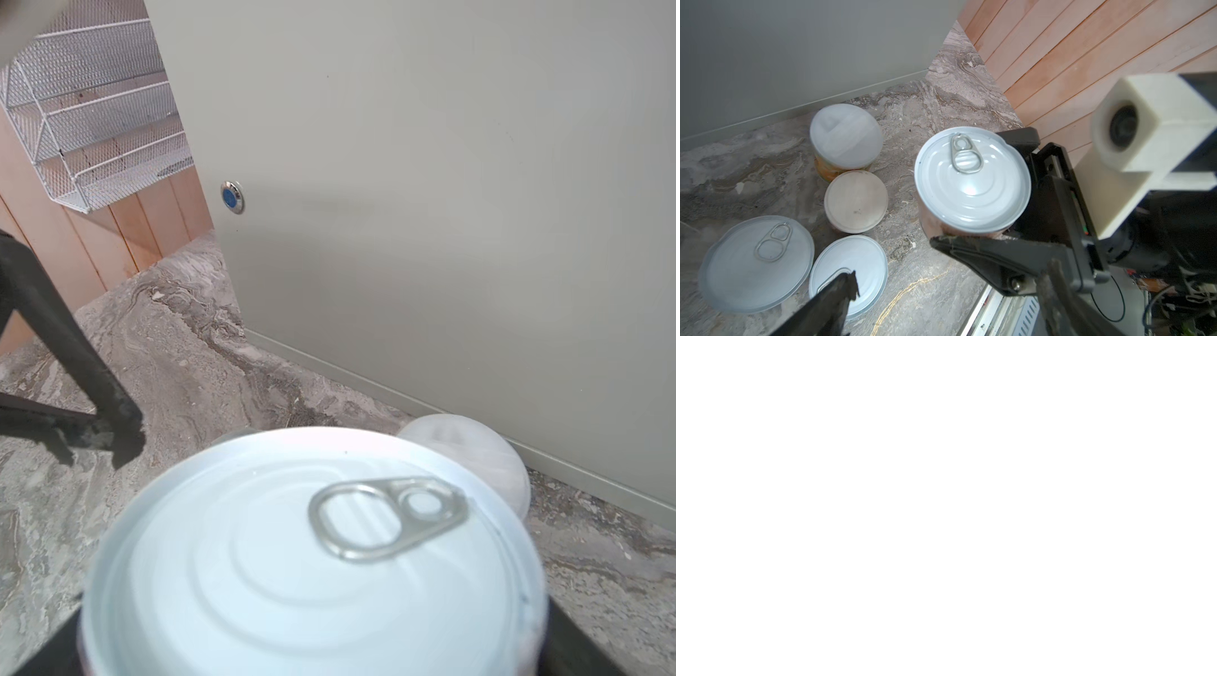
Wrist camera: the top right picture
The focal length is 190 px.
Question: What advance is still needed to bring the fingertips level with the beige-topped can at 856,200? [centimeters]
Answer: About 11.4 centimeters.

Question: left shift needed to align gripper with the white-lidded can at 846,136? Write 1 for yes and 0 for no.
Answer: 1

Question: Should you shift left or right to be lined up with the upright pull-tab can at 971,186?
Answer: Right!

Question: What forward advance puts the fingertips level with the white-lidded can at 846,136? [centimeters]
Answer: About 14.7 centimeters along the axis.

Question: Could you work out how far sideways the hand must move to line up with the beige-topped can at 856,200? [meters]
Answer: It's 0.093 meters to the left.

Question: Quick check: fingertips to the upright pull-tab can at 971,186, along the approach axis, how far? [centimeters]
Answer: 4.4 centimeters or so.

